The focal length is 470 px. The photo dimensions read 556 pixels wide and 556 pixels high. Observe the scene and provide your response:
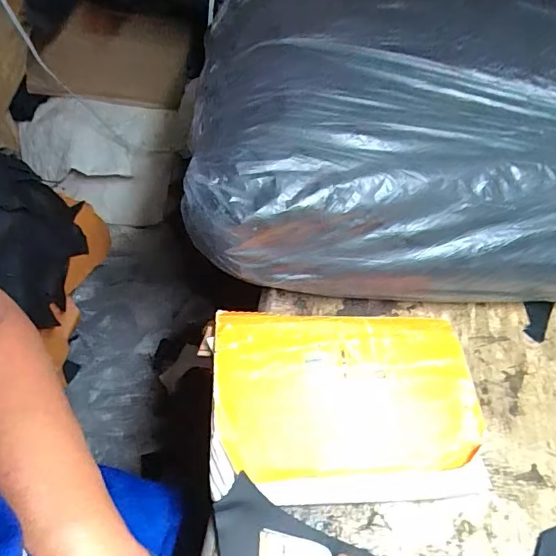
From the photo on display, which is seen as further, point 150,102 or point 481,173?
point 150,102

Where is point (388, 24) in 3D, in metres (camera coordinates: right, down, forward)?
(0.106, -0.243, 0.445)

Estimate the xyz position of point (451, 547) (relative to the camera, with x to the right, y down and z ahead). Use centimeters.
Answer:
(11.9, 18.6, 32.0)

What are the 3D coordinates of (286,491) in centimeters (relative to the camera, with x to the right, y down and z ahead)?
(0.6, 14.5, 31.8)

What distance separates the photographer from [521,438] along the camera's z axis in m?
0.369

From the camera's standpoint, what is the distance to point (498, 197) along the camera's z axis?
373 mm

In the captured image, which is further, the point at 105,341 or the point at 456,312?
the point at 105,341

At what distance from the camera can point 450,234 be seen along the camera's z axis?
37.9 cm

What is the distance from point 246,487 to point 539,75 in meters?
0.416

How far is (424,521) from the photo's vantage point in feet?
1.075

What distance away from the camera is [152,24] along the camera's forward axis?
2.957 ft

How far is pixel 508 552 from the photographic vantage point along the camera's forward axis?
0.322m

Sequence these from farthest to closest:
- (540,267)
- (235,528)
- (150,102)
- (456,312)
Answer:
(150,102) > (456,312) > (540,267) > (235,528)

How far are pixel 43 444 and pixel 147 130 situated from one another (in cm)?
89.6

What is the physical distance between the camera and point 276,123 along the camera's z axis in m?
0.381

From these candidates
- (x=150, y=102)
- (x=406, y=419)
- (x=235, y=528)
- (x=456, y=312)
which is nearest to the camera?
(x=235, y=528)

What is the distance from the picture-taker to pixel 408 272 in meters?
0.392

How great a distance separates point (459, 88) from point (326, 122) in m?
0.126

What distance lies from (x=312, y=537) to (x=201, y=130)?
1.141ft

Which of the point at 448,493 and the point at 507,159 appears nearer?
the point at 448,493

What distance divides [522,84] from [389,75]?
114mm

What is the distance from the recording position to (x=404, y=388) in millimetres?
357

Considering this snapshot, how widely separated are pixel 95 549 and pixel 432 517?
223 millimetres
